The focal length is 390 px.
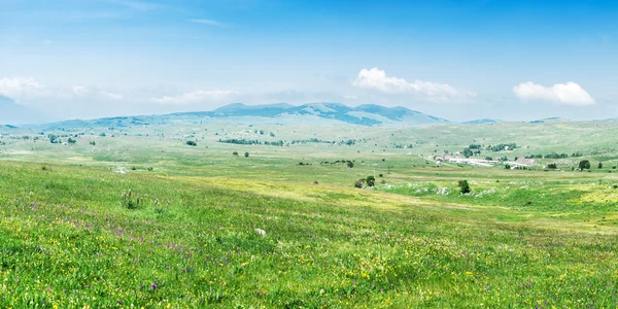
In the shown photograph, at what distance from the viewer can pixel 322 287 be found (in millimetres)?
12805

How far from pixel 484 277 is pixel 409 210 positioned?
5429cm

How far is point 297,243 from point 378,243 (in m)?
4.29

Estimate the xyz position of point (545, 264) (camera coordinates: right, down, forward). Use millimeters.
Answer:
(11743, 5450, 19531)

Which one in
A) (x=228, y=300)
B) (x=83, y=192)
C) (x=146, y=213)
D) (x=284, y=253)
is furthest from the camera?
(x=83, y=192)

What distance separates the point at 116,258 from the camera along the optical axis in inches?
519

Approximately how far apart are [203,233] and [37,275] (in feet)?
30.3

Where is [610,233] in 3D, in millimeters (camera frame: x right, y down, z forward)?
(35586, 9307, 46438)

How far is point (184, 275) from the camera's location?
41.1 ft

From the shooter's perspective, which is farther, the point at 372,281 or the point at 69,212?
the point at 69,212

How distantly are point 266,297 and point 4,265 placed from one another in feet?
24.5

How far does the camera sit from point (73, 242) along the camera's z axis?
558 inches

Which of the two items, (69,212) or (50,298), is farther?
(69,212)

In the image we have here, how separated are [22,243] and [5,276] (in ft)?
9.79

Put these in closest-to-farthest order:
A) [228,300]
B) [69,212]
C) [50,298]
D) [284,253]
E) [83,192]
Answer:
[50,298], [228,300], [284,253], [69,212], [83,192]

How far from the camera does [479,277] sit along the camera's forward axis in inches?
619

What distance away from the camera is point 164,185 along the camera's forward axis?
1809 inches

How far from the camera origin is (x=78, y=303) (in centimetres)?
917

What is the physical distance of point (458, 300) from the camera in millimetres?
12336

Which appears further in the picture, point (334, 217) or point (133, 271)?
point (334, 217)

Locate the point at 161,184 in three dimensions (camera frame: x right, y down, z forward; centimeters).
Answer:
(-1759, 362, 4678)

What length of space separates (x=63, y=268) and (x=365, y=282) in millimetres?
9479

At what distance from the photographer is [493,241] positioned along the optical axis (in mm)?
29703
